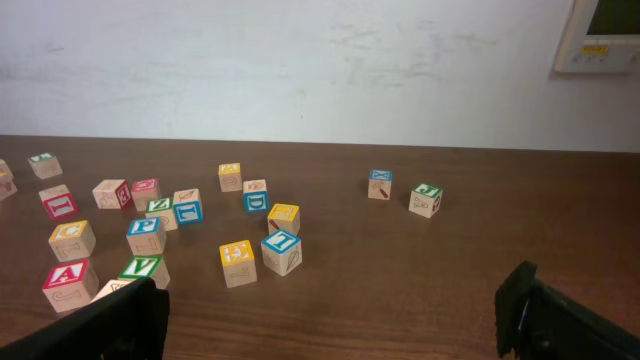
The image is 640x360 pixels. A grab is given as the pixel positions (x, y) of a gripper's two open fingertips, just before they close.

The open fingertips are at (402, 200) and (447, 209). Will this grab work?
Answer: Yes

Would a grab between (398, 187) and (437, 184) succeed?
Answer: No

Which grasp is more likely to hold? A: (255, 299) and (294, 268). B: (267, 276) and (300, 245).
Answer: B

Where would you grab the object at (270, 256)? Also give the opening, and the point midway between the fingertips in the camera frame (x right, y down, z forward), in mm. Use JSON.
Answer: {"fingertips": [[259, 243], [306, 276]], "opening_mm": 74, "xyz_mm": [-38, 86, 348]}

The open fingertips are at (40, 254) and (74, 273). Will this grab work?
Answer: No

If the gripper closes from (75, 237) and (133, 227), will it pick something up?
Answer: No

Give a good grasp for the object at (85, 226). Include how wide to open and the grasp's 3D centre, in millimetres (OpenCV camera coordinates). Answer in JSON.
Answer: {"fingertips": [[50, 252], [102, 242]], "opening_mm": 53, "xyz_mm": [-273, 78, 366]}

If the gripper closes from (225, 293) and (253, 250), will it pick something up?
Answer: Yes

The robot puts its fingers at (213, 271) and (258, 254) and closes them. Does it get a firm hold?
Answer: Yes

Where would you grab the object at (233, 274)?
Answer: [[214, 269], [262, 278]]

